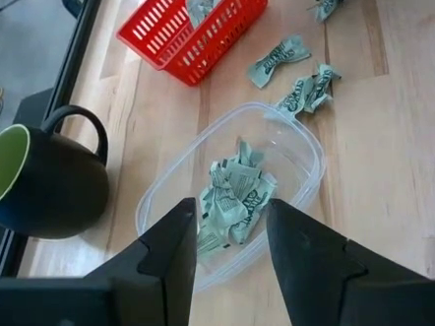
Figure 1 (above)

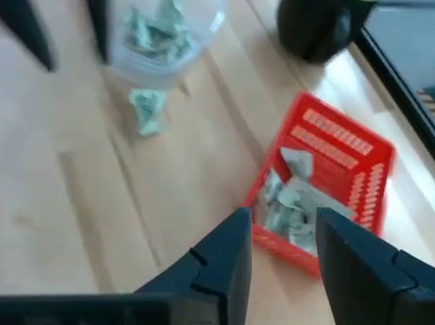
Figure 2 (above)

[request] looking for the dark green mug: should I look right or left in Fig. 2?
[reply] right
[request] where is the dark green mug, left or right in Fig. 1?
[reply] left
